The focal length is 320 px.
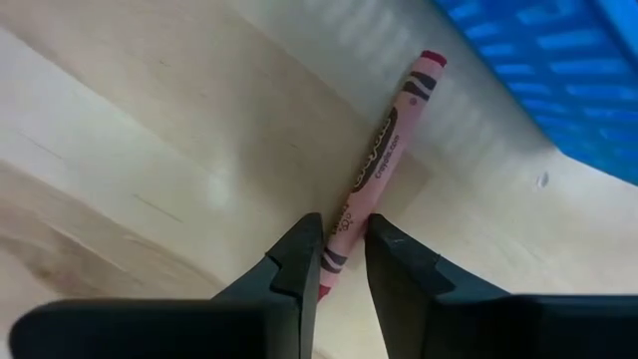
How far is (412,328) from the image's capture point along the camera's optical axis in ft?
0.230

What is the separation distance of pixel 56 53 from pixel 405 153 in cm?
10.0

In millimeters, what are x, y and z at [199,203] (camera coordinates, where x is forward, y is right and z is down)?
(96, -35, 8)

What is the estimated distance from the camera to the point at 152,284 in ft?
0.328

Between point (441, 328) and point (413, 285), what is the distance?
0.012 meters

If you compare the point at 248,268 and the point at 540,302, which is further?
the point at 248,268

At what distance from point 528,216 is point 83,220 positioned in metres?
0.140

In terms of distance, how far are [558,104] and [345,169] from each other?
0.193ft

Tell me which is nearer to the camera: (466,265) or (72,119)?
(72,119)

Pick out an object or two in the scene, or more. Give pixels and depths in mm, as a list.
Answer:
- blue bin (558,70): 72 mm
- desk (131,150): 92 mm
- red crayon (378,173): 99 mm

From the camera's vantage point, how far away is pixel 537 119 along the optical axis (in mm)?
100

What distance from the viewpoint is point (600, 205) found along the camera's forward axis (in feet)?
0.359

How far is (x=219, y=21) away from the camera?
87 millimetres

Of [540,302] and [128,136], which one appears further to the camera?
[128,136]

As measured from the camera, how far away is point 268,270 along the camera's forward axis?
0.222 ft

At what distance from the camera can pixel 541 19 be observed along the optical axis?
6.4cm

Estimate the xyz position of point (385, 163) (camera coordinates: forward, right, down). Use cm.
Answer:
(9.9, 2.1, -0.4)

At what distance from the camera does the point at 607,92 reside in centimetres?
6.5
